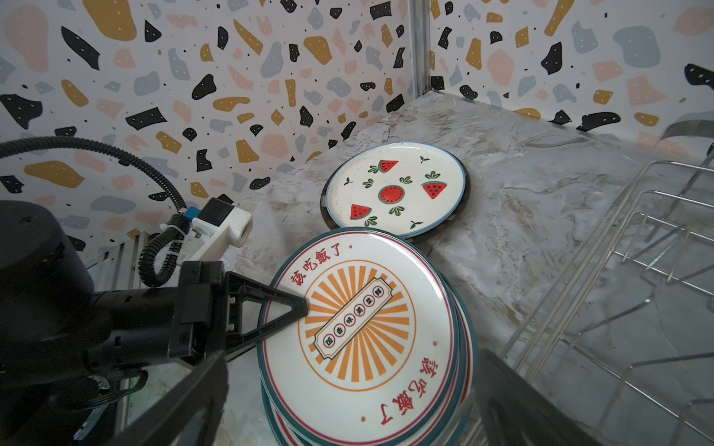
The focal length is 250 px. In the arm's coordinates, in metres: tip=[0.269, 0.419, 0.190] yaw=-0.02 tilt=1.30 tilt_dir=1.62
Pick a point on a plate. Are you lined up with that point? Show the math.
Plate: at (398, 188)
Going straight down, the gripper lands at: (392, 435)
Gap right in the picture ≈ 0.044 m
Gap up in the picture ≈ 0.281 m
Picture right, in the arm's axes = (cos(yaw), sin(yaw)) = (cos(-0.02), sin(-0.02)) = (1.000, -0.020)
Picture up, in the arm's axes = (-sin(yaw), cos(yaw)) = (0.020, 1.000)
Move = gap right × picture right + gap up × picture up = 0.044 × (1.000, -0.020) + 0.281 × (0.020, 1.000) = (0.050, 0.280) m
Goal = tip + move = (0.269, 0.419) + (0.050, 0.280) = (0.319, 0.699) m
Length of the move = √(0.050² + 0.280²) = 0.284 m
Lined up (within 0.02 m)? 0.284 ≥ 0.02, so no
